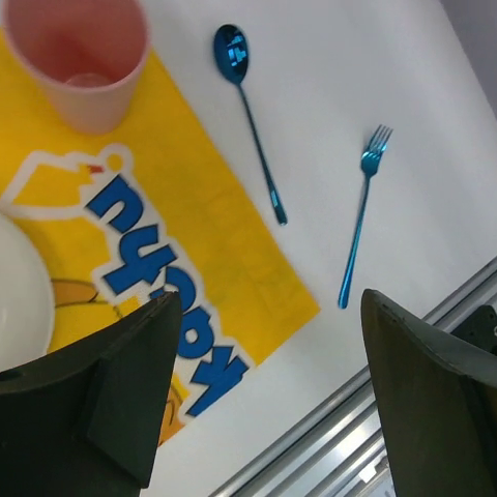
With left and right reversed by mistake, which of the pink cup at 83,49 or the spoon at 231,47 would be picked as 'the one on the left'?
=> the spoon
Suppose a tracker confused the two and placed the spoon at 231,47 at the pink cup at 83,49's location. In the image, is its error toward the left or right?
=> left
